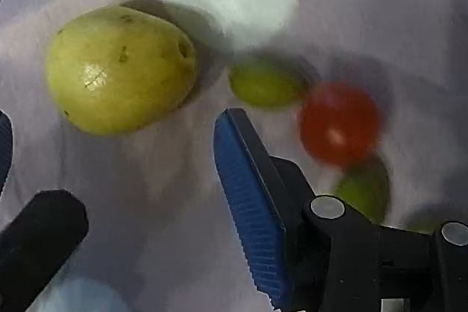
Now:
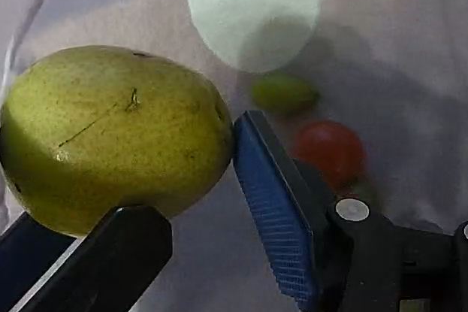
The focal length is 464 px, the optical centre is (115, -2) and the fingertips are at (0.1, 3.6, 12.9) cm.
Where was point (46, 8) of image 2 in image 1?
[6, 0]
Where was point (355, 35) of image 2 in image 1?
out of view
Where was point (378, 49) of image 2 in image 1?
[372, 11]
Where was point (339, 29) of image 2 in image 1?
out of view
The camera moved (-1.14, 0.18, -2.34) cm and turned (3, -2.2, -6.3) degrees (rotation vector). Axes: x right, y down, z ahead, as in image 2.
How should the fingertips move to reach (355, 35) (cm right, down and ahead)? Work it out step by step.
Same point in image 1: out of view, so can't triangulate
Depth ≈ 17.5 cm
Right of the camera ≈ 10.0 cm
Down from the camera ≈ 1.5 cm
From the fingertips = (right, down, depth) − fingertips = (10.0, 1.5, 17.5) − (0.1, 3.6, 12.9) = (9.9, -2.1, 4.6) cm
Would closing now pinch that exact spot? no
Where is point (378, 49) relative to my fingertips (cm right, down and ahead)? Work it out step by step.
Same point in image 1: (372, 11)
Lens distortion: too large to triangulate
Depth ≈ 16.4 cm
Right of the camera ≈ 10.5 cm
Down from the camera ≈ 2.1 cm
From the fingertips = (right, down, depth) − fingertips = (10.5, 2.1, 16.4) − (0.1, 3.6, 12.9) = (10.4, -1.5, 3.5) cm
Would closing now pinch that exact spot? no
